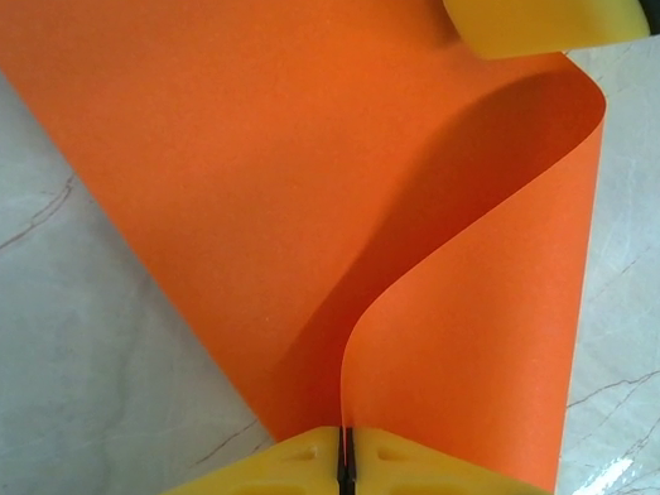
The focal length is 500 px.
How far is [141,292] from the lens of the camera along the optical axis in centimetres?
8.4

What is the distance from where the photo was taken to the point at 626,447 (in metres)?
0.12

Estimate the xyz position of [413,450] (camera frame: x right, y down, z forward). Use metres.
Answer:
(0.013, 0.032, 0.077)

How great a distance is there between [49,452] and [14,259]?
0.104ft

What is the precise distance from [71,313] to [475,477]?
0.07 m

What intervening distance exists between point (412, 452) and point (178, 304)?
46 mm

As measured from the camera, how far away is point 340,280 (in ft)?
0.31

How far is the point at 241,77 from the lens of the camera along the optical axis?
8.9 cm

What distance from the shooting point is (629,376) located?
117mm

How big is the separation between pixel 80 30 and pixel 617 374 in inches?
5.18

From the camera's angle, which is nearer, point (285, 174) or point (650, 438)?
point (285, 174)

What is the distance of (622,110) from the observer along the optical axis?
0.12m

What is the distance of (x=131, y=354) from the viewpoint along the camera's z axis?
84 millimetres

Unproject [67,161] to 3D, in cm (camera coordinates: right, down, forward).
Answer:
(-4.2, -1.4, 8.1)

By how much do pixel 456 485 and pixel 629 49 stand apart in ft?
0.36

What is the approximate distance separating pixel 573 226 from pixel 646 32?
0.06 m

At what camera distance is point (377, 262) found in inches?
3.78

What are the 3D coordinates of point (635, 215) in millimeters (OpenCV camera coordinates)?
(74, -8, 118)

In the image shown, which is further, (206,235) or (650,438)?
(650,438)

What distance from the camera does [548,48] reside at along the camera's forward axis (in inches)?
3.03
